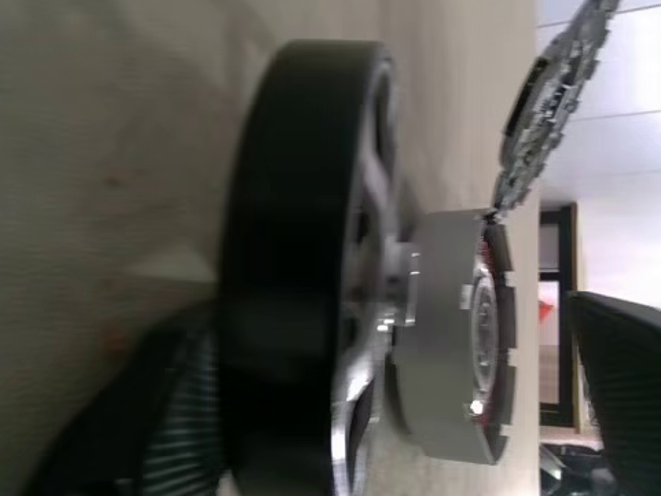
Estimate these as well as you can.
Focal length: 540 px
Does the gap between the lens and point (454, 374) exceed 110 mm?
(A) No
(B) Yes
(B) Yes
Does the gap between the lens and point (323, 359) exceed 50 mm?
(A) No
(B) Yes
(B) Yes
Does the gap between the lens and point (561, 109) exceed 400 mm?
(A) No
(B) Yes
(A) No
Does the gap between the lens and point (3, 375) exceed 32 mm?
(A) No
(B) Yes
(B) Yes
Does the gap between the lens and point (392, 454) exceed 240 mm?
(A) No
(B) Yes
(A) No
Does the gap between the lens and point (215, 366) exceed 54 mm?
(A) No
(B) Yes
(B) Yes
